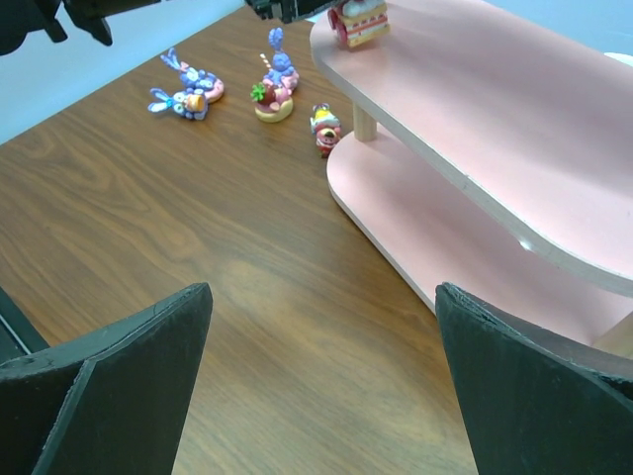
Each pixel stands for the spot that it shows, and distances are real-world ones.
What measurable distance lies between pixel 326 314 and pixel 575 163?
256 millimetres

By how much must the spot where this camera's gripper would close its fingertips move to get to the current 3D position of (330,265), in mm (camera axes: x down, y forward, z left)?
(7, 287, -9)

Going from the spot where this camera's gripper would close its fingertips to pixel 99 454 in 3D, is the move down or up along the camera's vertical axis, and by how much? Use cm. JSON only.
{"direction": "down", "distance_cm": 2.5}

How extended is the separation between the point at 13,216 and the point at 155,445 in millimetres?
580

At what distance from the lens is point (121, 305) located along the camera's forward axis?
429 mm

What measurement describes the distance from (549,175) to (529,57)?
132 mm

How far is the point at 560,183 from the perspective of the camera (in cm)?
22.5

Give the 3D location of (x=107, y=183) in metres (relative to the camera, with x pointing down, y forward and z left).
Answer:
(-0.086, 0.551, 0.310)

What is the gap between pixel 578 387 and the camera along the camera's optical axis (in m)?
0.065

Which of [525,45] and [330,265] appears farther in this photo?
[330,265]

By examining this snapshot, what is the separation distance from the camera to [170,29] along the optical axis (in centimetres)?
79.3

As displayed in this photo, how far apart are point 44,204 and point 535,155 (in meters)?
0.601

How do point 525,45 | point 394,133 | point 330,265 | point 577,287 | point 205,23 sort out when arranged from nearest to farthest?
point 394,133
point 525,45
point 577,287
point 330,265
point 205,23

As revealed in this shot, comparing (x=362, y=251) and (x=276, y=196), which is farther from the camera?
(x=276, y=196)

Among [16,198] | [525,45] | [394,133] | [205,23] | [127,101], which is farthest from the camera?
[205,23]

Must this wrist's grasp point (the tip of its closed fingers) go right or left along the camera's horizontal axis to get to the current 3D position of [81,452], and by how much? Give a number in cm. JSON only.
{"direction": "left", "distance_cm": 4.4}

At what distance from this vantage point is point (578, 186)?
0.732 ft

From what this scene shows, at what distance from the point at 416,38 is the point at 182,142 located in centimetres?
39.2

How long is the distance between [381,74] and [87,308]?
0.393 meters

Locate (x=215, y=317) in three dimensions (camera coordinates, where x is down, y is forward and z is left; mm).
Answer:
(78, 411, 116)

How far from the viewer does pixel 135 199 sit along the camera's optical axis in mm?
526

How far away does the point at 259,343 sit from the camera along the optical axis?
1.277ft

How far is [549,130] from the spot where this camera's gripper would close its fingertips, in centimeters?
20.4

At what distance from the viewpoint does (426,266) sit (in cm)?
39.4

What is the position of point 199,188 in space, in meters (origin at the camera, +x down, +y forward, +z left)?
(-0.075, 0.529, 0.170)

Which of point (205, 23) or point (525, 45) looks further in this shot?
point (205, 23)

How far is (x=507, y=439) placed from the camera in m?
0.091
